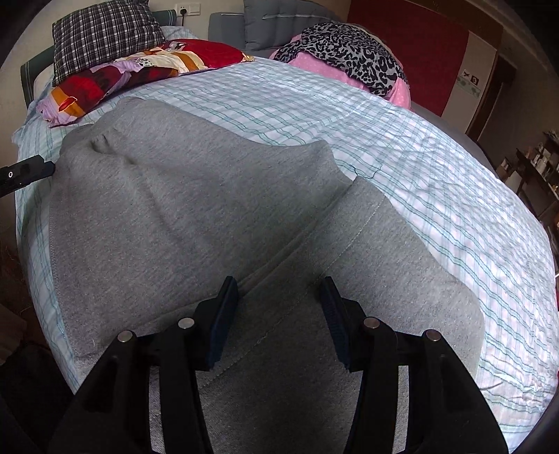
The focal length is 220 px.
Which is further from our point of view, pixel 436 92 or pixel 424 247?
pixel 436 92

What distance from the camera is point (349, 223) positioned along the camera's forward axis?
0.445 ft

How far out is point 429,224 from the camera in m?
0.224

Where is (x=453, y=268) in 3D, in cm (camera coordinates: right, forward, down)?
(20.6, 18.5, 4.6)

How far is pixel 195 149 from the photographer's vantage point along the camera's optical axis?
0.700ft

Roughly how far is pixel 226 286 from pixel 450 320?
164mm

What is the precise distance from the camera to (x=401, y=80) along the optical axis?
684mm

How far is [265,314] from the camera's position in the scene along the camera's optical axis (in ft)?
0.357

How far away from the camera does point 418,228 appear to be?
0.714 feet

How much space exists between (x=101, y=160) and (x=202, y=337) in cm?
22.5

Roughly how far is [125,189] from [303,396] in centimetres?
21.2

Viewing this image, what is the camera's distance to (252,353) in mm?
98

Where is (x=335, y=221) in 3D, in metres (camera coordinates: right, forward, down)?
(0.037, 0.135, -0.004)

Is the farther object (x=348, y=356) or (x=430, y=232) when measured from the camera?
(x=430, y=232)

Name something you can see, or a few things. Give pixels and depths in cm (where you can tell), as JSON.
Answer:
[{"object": "plaid pillow", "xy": [105, 35]}, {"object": "folded leg", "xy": [377, 258], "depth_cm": 12.9}]

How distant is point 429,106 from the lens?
2194 mm

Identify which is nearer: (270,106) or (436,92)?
(270,106)

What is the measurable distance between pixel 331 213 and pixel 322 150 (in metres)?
0.105
